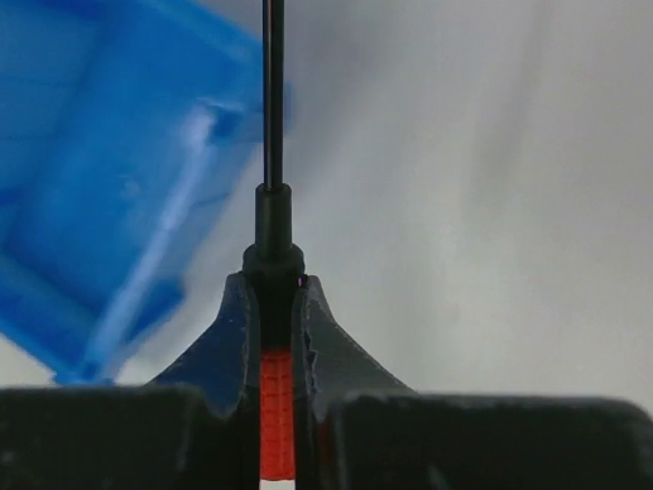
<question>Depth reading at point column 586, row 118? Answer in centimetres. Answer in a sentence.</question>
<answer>The picture puts point column 586, row 118 at a depth of 30.7 cm.</answer>
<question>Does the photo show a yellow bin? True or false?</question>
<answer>false</answer>
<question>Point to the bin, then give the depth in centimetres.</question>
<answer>column 44, row 161, 35.4 cm</answer>
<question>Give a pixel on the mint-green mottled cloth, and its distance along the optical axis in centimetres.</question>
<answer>I don't see any mint-green mottled cloth in this image.</answer>
